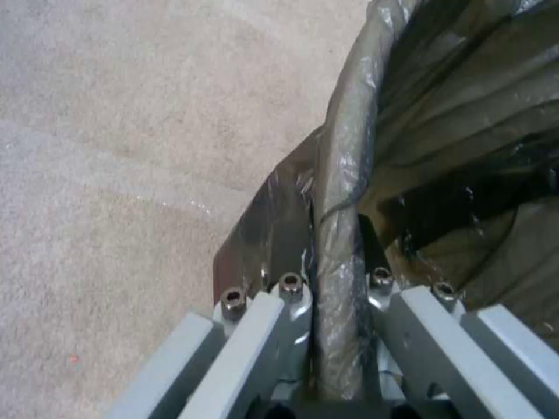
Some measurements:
Query: In terms of depth, which comes first from the camera: the point at <254, 41> or the point at <244, 185>?
Result: point at <244, 185>
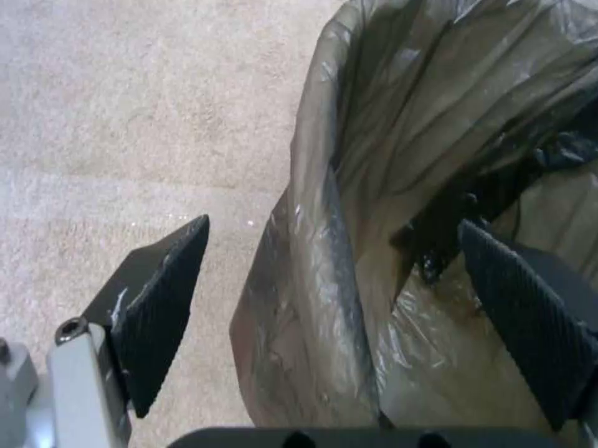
Query: In terms of depth, which comes first from the camera: the point at <141, 89> or the point at <48, 127>?
Result: point at <48, 127>
